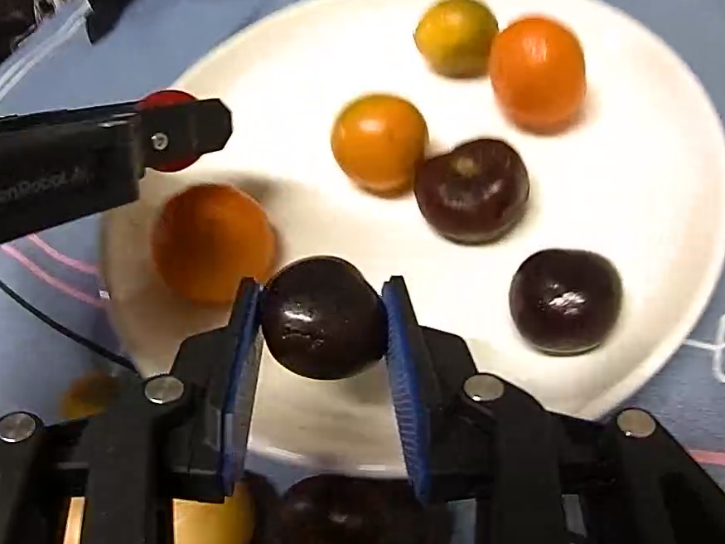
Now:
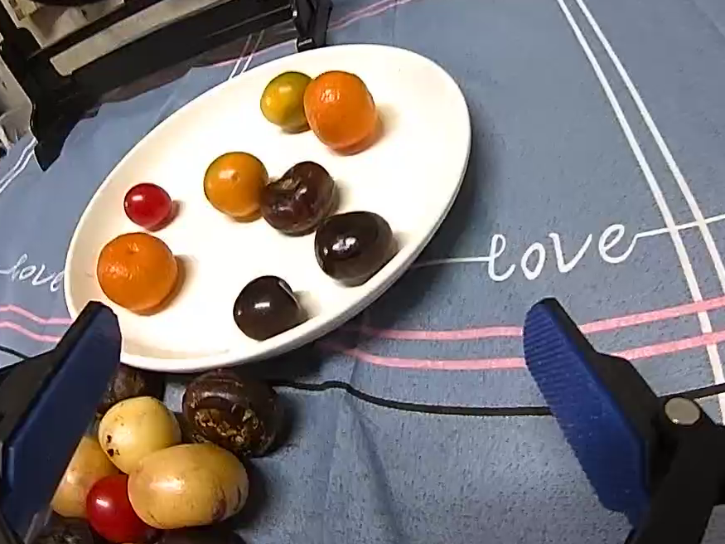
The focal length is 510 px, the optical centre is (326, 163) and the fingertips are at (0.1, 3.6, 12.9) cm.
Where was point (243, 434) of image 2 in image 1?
out of view
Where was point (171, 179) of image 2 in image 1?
[264, 97]
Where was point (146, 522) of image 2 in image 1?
out of view
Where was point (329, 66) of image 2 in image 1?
[527, 7]
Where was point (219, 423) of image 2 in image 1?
out of view
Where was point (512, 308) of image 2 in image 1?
out of view
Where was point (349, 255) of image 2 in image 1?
[573, 318]
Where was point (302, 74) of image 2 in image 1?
[480, 5]
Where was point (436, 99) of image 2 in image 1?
[663, 90]
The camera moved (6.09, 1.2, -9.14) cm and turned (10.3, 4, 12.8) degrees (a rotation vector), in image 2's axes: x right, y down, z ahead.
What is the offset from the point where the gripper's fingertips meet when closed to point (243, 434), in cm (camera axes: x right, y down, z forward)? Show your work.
Same point in image 1: out of view, so can't triangulate
Estimated depth: about 17.1 cm
Right of the camera: about -3.1 cm
Down from the camera: about 10.2 cm
Offset = (right, down, depth) - fingertips = (-3.1, 10.2, 17.1) - (0.1, 3.6, 12.9) = (-3.2, 6.6, 4.2) cm
If I closed now, would that point be between the fingertips? no
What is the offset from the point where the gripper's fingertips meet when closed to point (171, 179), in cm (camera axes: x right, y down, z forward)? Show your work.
Same point in image 1: (264, 97)
Lens distortion: too large to triangulate
Estimated depth: about 36.1 cm
Right of the camera: about -11.3 cm
Down from the camera: about 1.2 cm
Offset = (right, down, depth) - fingertips = (-11.3, 1.2, 36.1) - (0.1, 3.6, 12.9) = (-11.4, -2.4, 23.2) cm
If I closed now, would that point be between the fingertips? no
